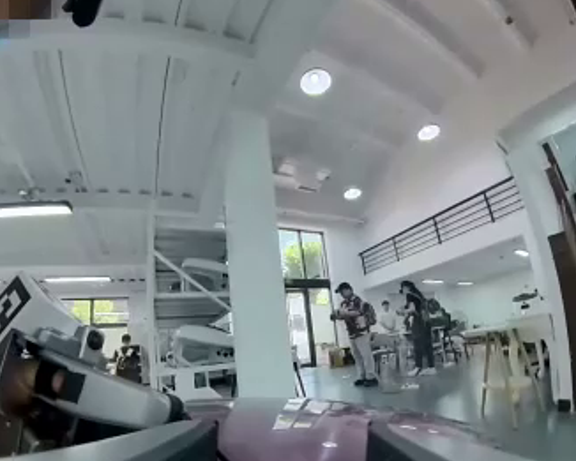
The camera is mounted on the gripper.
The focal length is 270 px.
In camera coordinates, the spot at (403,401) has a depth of 2.49 m.
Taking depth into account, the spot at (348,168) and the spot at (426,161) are 2.30 m apart.
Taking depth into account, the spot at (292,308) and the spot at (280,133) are 4.77 m apart.
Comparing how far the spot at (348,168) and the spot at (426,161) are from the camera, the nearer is the spot at (426,161).
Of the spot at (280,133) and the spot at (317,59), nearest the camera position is the spot at (317,59).
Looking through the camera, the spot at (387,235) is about 7.76 m away.
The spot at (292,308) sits 7.50 m from the camera.
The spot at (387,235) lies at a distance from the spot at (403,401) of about 5.80 m.
